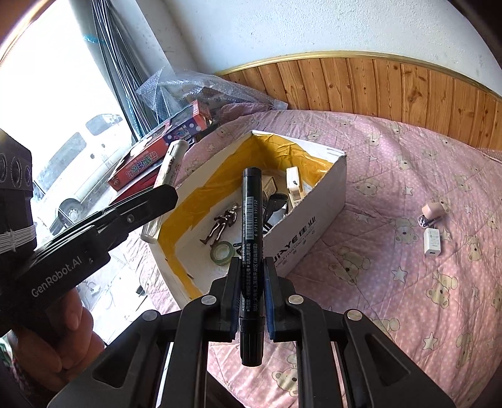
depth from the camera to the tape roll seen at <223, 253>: 36.1 centimetres.
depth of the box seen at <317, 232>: 29.5 centimetres.
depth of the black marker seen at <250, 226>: 12.2 centimetres.
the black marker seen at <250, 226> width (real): 1.4 centimetres.
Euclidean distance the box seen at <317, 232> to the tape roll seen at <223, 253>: 17.7 centimetres.
